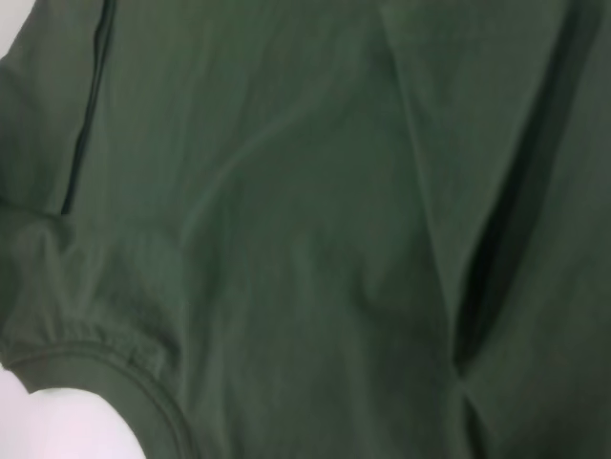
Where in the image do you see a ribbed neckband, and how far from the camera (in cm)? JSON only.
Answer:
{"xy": [105, 359], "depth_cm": 33.7}

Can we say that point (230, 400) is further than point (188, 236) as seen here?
No

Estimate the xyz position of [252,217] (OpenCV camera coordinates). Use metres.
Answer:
(-0.030, -0.007, 0.291)

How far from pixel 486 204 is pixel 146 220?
201 mm

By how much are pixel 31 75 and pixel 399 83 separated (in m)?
0.32

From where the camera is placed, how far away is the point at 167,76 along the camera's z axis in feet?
1.18

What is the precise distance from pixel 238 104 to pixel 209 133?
2.4cm

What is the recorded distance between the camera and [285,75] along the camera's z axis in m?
0.30

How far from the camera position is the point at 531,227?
0.685 ft

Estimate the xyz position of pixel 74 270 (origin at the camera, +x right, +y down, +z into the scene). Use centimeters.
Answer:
(-14.9, 2.5, 36.7)

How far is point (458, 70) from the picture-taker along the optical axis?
241mm

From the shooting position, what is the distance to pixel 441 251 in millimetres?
224

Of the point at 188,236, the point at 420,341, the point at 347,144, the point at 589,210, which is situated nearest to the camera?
the point at 589,210

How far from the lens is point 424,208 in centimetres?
23.7

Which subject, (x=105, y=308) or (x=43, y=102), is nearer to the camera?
(x=105, y=308)

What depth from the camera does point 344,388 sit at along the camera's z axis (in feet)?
0.79

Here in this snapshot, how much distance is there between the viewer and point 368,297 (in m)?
0.24

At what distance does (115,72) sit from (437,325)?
0.29 metres
